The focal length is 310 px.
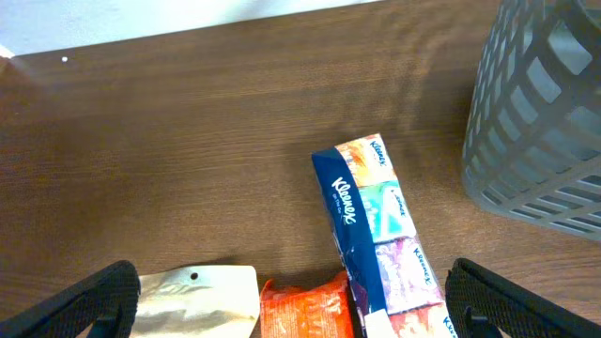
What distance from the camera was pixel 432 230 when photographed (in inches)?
12.33

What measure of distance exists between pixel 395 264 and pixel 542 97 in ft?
0.508

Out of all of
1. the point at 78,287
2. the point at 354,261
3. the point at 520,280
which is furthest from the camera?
the point at 520,280

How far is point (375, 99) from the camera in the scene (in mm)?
388

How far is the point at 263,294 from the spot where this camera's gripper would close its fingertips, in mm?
210

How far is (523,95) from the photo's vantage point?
0.173 m

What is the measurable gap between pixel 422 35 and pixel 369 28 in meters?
0.073

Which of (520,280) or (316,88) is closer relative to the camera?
(520,280)

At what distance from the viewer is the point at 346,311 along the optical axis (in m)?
0.262

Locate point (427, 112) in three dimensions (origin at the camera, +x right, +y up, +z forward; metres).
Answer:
(0.153, 0.071, 0.370)

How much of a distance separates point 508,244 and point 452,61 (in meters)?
0.237

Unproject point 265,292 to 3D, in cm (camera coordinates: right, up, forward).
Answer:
(-3.4, -11.5, 28.7)

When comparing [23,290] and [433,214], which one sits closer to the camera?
[433,214]

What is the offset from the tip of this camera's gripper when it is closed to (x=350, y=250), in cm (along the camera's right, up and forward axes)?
(4.3, -3.5, 16.8)

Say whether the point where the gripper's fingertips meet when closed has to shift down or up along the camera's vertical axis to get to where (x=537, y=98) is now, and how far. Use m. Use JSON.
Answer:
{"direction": "up", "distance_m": 0.072}

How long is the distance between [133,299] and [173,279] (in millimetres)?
255

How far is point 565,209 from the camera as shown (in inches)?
8.63

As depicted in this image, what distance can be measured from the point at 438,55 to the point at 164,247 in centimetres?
41.7

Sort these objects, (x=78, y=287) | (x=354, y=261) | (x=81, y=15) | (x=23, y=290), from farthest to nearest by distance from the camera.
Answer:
1. (x=81, y=15)
2. (x=23, y=290)
3. (x=354, y=261)
4. (x=78, y=287)

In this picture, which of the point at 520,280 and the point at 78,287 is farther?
the point at 520,280

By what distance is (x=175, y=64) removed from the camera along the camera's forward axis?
46.2 cm

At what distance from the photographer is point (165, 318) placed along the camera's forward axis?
0.293m

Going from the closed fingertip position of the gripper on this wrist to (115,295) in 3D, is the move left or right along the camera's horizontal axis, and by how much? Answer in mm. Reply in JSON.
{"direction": "left", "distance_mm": 48}

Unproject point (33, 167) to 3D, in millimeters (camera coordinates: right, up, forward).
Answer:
(-371, 4, 417)

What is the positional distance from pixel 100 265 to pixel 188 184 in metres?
0.132

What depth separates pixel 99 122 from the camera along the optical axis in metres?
0.435

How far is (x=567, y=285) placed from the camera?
0.277 meters
